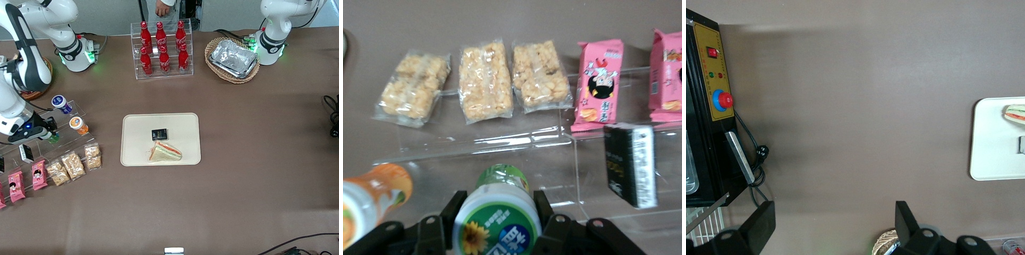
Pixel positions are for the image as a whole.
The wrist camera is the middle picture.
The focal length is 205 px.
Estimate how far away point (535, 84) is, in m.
0.265
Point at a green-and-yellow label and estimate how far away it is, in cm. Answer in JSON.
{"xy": [499, 213], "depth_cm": 11.8}
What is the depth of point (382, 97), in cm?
26.2
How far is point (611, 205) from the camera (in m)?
0.323
